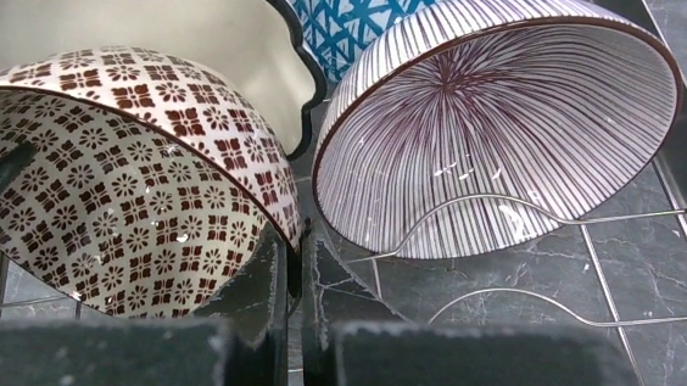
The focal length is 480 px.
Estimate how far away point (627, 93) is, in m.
0.156
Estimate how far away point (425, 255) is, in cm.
19.4
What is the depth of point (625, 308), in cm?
21.0
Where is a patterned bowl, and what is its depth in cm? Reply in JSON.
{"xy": [529, 95], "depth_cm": 18.8}
